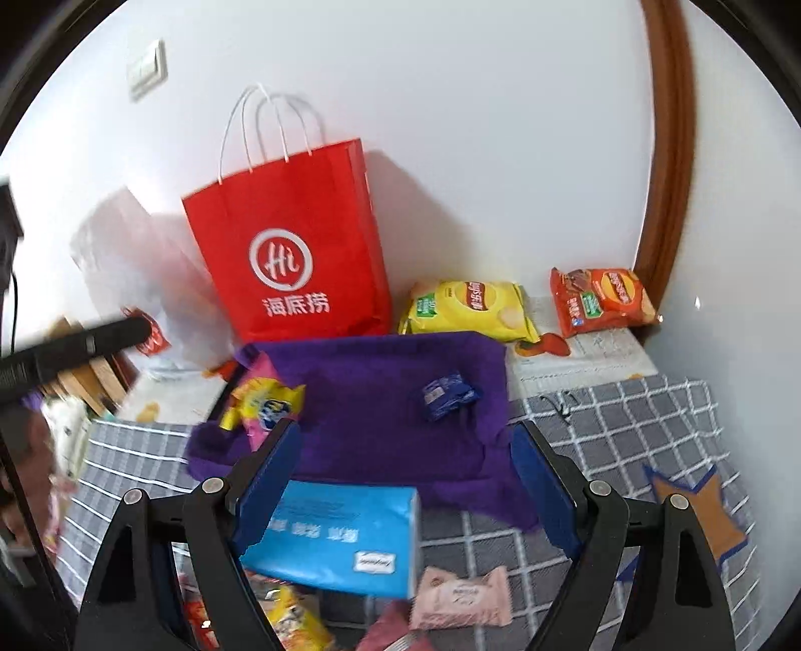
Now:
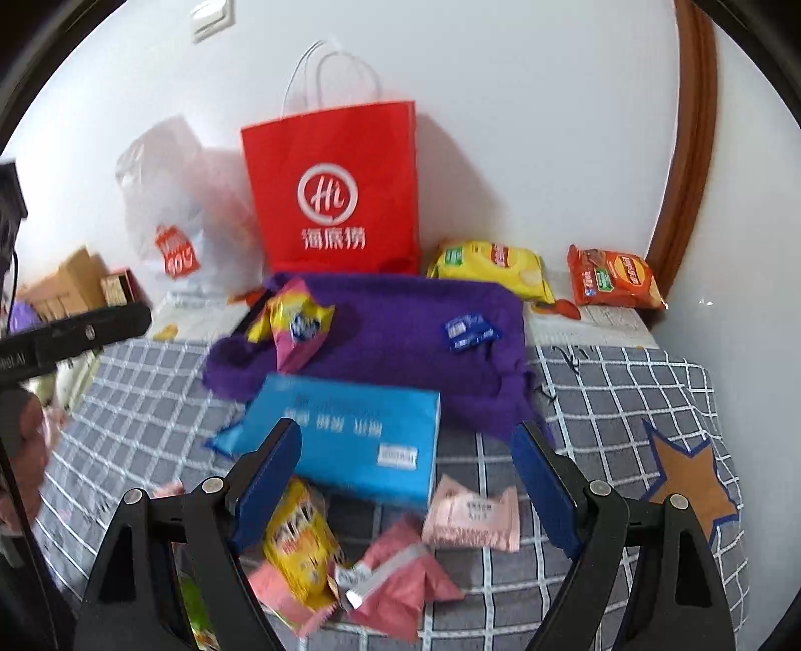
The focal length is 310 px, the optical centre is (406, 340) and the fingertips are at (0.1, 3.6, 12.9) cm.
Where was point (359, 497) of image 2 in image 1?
[347, 589]
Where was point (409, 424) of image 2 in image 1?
[385, 527]
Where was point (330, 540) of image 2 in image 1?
[323, 637]
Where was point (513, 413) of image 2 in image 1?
[498, 492]
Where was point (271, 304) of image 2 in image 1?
[239, 391]
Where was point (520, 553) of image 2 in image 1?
[512, 625]
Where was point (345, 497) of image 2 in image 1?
[336, 588]
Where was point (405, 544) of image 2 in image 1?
[394, 639]
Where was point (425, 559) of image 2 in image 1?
[416, 646]
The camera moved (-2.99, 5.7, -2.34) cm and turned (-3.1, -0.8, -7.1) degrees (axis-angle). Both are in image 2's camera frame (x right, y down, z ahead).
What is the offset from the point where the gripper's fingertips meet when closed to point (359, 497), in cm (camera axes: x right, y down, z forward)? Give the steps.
In image 1: (347, 589)
Lens distortion: too large to triangulate
Depth by eye ≈ 21.2 cm
Right of the camera ≈ -3.6 cm
Down from the camera ≈ 11.9 cm
From the fingertips = (right, down, depth) − fingertips = (-3.6, 11.9, 21.2) − (0.1, 3.6, 12.9) = (-3.7, 8.3, 8.3) cm
Would closing now pinch that exact spot? no
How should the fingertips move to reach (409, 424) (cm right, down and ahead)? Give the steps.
In image 1: (385, 527)
Lens distortion: too large to triangulate
Depth by eye ≈ 21.7 cm
Right of the camera ≈ 0.2 cm
Down from the camera ≈ 6.1 cm
From the fingertips = (right, down, depth) − fingertips = (0.2, 6.1, 21.7) − (0.1, 3.6, 12.9) = (0.1, 2.5, 8.8) cm
Would closing now pinch that exact spot? no
